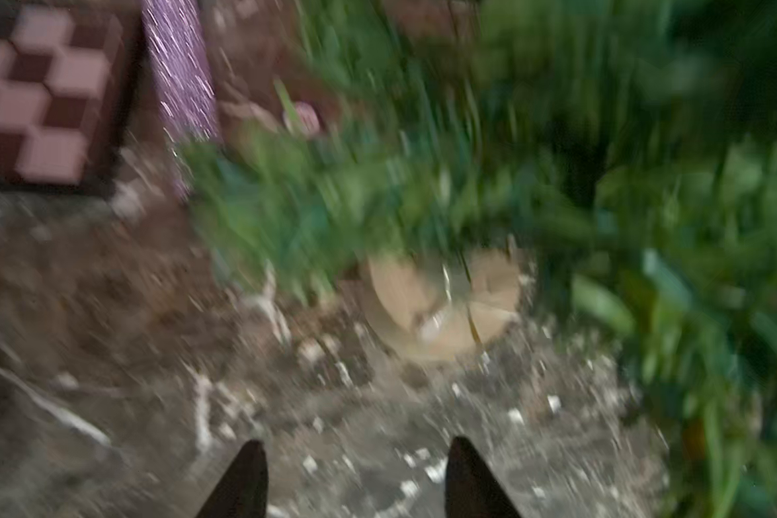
Compute the x-y correction (end-effector frame, no approach) needed to point the gripper at the checkered board located at x=4, y=92. (Unit: m) Leave out the unit. Positive means left and up.

(0.237, 0.018)

Is the gripper currently to the right of the purple glitter tube located at x=176, y=51, so that it must move left? Answer yes or no.

yes

How far forward must the end effector still travel before its fingertips draw level with the wooden disc located at x=444, y=305 (m)? Leave out the unit.

0.144

Looking at the image, is the wooden disc located at x=444, y=305 situated on the gripper's left or right?

right

Camera distance of the checkered board located at x=4, y=92 (m)? Leave out the unit.

0.302

